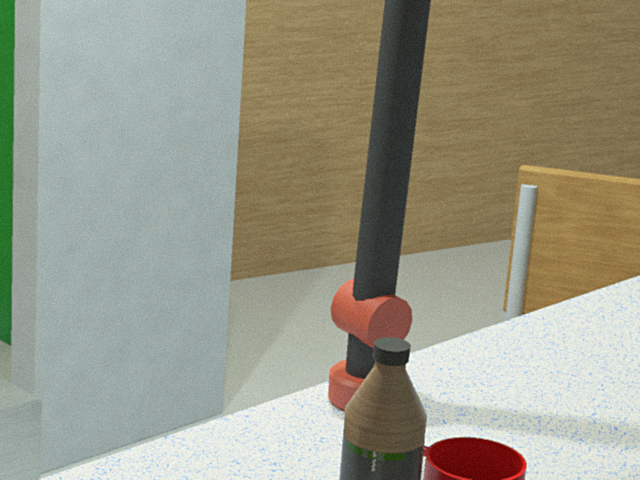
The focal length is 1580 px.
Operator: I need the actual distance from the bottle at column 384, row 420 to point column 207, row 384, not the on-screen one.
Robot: ~7.7 feet.
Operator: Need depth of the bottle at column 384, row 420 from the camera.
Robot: ~4.2 feet.
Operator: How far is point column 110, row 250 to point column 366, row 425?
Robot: ~6.8 feet.
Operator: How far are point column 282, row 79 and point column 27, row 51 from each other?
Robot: ~4.7 feet.
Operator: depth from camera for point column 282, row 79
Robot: ~14.5 feet.
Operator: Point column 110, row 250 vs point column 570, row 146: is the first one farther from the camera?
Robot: No.
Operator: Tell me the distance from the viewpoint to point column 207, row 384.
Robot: ~11.8 feet.
